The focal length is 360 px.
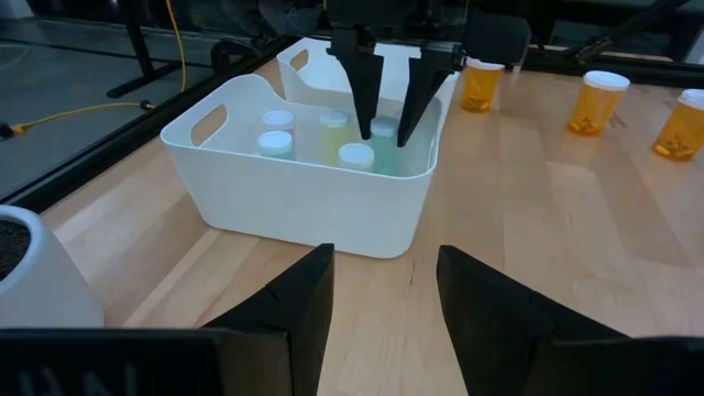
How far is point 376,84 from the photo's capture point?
0.291 meters

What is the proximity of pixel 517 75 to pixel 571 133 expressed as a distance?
20.2cm

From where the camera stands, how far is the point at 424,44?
25.9 centimetres

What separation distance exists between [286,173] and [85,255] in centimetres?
17.0

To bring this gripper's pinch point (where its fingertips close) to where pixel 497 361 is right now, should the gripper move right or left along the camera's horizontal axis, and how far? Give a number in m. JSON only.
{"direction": "right", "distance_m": 0.018}

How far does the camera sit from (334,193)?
232mm

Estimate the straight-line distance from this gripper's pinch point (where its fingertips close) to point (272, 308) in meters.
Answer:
0.050

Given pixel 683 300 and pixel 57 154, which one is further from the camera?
pixel 57 154

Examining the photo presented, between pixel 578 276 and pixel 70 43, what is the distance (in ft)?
13.378

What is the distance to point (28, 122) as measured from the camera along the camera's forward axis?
6.421ft

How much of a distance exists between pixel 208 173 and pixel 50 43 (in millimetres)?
3983

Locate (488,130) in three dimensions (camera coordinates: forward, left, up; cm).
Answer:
(43.5, -16.4, 8.7)

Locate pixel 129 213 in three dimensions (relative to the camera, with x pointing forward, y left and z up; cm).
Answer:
(30.0, 19.2, -1.1)

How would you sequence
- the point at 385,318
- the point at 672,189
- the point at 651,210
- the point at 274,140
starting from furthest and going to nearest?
the point at 672,189 → the point at 651,210 → the point at 274,140 → the point at 385,318

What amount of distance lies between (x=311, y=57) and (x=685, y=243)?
0.430m

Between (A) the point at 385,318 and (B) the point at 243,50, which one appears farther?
(B) the point at 243,50

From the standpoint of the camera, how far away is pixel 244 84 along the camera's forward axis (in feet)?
1.086

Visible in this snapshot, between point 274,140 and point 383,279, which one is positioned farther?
point 274,140

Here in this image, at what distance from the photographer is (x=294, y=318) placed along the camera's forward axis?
0.211 feet

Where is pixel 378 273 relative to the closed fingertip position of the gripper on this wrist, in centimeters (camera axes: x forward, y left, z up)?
(14.9, -0.7, -3.3)

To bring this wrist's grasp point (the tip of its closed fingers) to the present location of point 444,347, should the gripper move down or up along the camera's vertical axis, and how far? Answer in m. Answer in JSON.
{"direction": "down", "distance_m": 0.070}

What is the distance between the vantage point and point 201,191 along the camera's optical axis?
0.261 meters

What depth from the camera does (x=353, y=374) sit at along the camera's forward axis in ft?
0.660

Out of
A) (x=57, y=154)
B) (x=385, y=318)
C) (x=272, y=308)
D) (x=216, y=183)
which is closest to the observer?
(x=272, y=308)

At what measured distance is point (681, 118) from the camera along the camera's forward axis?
0.374 metres

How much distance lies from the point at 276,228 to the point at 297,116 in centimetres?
13.0

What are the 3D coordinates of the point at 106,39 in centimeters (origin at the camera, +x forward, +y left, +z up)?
(318.2, 224.9, 146.6)
